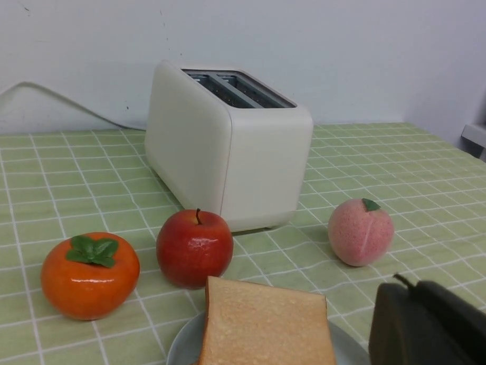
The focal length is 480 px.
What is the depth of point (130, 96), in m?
0.813
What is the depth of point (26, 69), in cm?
71.5
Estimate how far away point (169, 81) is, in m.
0.592
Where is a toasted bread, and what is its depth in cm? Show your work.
Position in the image: (267, 341)
Edge pixels: (205, 328), (329, 328)
Size in the image = 329 - 205 = 124 px
True size ~ 11.0 cm
Distance = focal length * true size / size in the image = 480 * 11.0 / 124 = 42.6 cm
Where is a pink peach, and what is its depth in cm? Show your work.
Position in the image: (361, 231)
Edge pixels: (341, 203), (378, 258)
Size in the image = sqrt((378 - 341)**2 + (258 - 203)**2) = 66 px
True size ~ 7.5 cm
Distance = focal length * true size / size in the image = 480 * 7.5 / 66 = 54.5 cm
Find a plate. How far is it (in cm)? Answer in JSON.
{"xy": [352, 355], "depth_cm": 43.4}
